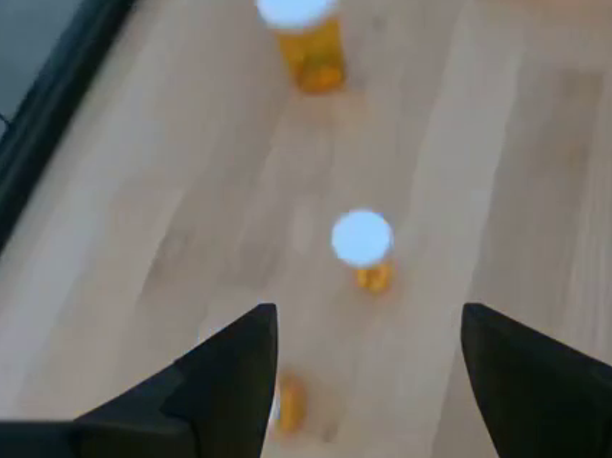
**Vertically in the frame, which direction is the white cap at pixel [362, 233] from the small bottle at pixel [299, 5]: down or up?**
down

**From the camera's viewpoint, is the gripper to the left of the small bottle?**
no

